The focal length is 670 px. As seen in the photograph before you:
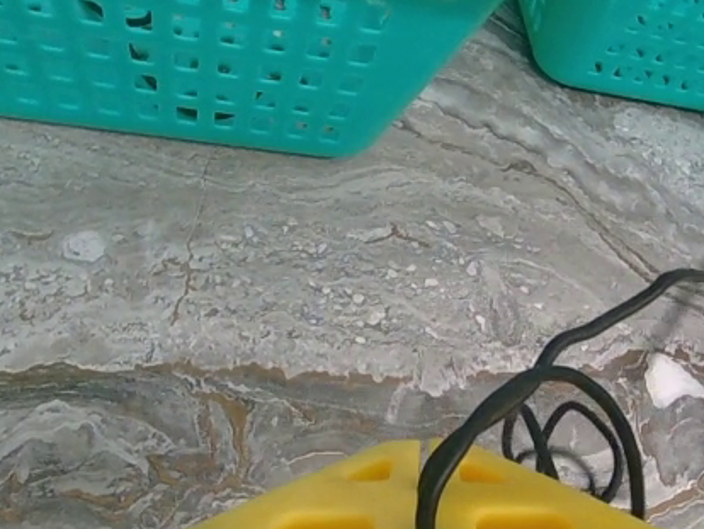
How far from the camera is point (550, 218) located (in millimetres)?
232

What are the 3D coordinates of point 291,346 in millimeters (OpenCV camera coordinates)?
(-16, 22, 185)

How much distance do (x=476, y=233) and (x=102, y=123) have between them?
0.398ft

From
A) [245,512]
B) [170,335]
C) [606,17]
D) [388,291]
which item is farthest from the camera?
[606,17]

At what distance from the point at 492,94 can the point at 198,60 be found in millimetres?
132

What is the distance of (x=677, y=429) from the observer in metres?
0.196

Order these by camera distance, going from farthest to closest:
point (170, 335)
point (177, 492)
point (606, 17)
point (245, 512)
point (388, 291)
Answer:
point (606, 17), point (388, 291), point (170, 335), point (177, 492), point (245, 512)

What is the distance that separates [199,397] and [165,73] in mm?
84

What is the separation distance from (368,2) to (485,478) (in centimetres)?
10.9

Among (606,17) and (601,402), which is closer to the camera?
(601,402)

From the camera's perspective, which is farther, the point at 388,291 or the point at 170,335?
the point at 388,291

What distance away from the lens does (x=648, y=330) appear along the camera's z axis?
0.702 feet

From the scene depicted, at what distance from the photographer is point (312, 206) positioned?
0.698 feet

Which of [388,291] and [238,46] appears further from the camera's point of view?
[388,291]

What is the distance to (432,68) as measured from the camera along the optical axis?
6.95 inches

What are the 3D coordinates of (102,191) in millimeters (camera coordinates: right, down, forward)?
(-72, -21, 199)

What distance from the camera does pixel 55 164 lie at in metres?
0.201

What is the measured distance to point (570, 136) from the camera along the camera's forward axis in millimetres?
259

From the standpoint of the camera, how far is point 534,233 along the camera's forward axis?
0.226m

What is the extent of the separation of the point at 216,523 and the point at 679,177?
247 millimetres

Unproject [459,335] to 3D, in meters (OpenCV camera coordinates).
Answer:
(0.032, 0.021, 0.198)

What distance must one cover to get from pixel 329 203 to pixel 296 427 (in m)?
0.074

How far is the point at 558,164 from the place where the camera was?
0.816 ft
